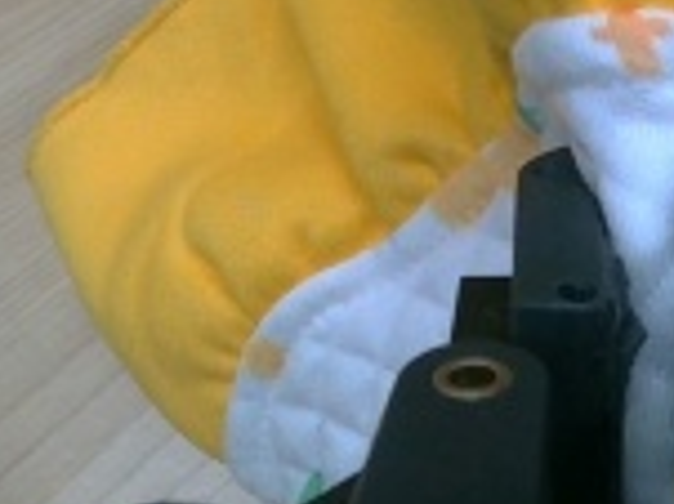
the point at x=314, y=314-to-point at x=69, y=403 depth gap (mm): 93
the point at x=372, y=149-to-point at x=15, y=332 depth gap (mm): 109
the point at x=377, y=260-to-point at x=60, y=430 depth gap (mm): 100
